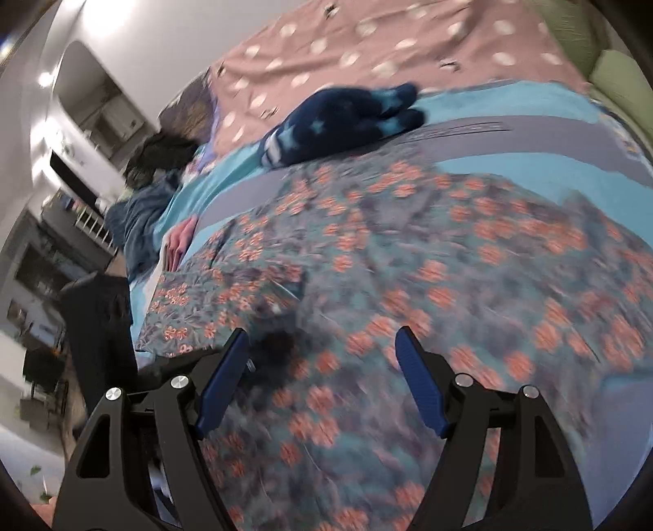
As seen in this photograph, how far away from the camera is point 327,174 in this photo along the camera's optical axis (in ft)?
1.008

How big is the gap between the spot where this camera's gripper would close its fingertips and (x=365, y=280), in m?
0.079

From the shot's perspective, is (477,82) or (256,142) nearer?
(477,82)

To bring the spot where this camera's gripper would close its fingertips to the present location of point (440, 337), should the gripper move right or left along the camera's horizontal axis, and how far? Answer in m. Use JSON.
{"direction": "right", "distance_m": 0.074}

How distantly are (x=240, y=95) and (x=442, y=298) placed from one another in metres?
1.146

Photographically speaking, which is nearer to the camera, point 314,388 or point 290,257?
point 314,388

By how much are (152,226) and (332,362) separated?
2.977ft

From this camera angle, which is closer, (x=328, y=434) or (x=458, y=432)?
(x=458, y=432)

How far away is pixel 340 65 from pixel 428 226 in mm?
785

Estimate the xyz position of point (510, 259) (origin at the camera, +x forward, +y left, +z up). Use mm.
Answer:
(146, -136, 4)

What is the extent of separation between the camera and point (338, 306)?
0.196 m

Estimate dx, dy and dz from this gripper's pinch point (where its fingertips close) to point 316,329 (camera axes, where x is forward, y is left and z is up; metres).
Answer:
(0.064, 0.007, -0.014)

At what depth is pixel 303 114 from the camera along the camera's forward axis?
12.43 inches

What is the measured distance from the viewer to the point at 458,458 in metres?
0.042

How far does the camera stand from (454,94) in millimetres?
441

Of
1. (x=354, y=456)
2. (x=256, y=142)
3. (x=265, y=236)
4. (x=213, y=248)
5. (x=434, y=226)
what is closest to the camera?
(x=354, y=456)

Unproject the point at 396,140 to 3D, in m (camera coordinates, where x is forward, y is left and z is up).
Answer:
(0.302, -0.099, 0.169)

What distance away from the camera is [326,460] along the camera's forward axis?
0.426 ft

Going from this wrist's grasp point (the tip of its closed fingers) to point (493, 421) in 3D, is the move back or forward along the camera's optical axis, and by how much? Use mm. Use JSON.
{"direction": "back", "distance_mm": 74}

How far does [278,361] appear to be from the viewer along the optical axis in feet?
0.629

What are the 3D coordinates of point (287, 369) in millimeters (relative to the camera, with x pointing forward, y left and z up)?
(184, 29, -82)

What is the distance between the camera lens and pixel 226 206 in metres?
0.432

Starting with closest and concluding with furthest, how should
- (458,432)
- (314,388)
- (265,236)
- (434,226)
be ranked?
(458,432) → (314,388) → (434,226) → (265,236)

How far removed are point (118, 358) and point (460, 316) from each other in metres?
0.227

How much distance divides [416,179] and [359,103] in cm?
15.0

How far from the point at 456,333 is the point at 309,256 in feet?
0.495

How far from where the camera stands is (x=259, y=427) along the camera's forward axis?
0.162m
